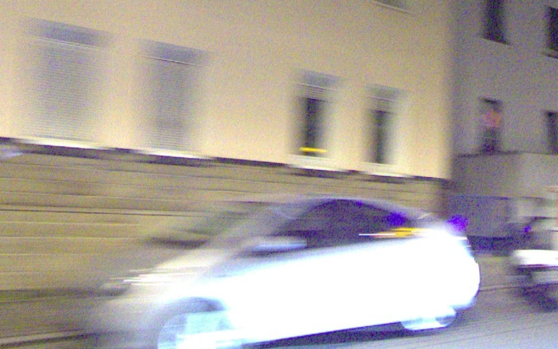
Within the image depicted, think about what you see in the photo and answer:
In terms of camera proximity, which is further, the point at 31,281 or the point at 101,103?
the point at 101,103

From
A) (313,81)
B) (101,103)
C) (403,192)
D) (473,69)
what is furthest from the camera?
(473,69)

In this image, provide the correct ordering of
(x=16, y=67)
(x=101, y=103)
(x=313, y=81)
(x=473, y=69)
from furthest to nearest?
(x=473, y=69) → (x=313, y=81) → (x=101, y=103) → (x=16, y=67)

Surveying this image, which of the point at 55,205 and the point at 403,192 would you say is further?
the point at 403,192

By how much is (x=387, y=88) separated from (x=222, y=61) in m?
3.84

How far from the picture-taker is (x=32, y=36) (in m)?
8.12

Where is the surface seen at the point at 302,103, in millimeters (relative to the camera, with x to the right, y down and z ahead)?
(416, -1253, 11209)

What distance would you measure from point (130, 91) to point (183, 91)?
1008 mm

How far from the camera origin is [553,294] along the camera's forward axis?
9112 millimetres

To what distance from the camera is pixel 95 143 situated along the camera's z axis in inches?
327

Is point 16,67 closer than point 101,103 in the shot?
Yes

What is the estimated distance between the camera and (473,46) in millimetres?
17109

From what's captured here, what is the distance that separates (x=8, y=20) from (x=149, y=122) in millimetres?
2413

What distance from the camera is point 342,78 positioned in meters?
11.0

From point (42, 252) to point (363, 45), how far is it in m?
6.67

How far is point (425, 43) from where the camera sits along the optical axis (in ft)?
40.1

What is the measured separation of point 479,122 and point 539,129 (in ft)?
7.90

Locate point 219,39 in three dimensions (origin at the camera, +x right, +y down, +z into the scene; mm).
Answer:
(-944, -2052, 9521)

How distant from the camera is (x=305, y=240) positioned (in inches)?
248

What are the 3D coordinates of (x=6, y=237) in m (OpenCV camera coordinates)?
(-3.60, 0.79, 7.71)

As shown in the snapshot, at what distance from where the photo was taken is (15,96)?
7727mm

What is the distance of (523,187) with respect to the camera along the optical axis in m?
15.2

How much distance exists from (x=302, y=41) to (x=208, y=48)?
1.91 meters
